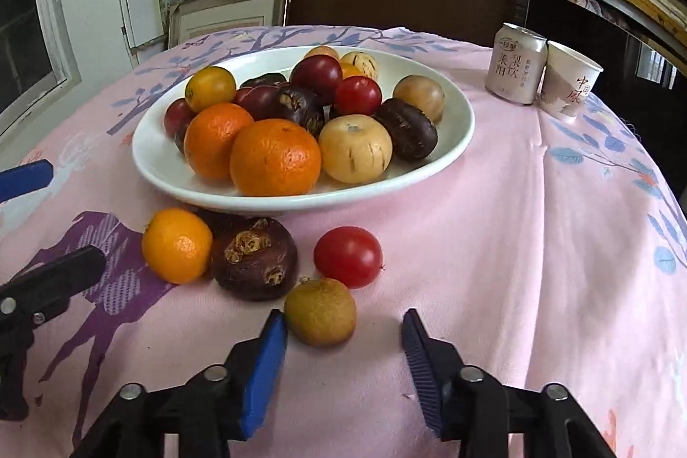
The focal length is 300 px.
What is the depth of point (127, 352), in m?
0.11
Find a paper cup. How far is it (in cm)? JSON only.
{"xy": [569, 80], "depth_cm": 22.2}
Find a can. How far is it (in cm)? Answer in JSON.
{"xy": [515, 64], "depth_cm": 24.6}
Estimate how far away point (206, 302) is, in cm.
13.3
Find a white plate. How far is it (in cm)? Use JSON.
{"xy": [456, 137], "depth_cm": 16.7}
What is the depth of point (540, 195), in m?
0.18
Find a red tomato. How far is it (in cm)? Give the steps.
Location: (348, 255)
Edge pixels: (318, 240), (381, 270)
Size in pixels = √((381 − 318)² + (270 − 240)²) = 70 px
True size ≈ 3.0 cm
Depth = focal length × true size ÷ size in pixels = 300 × 3.0 ÷ 70 = 12.9 cm
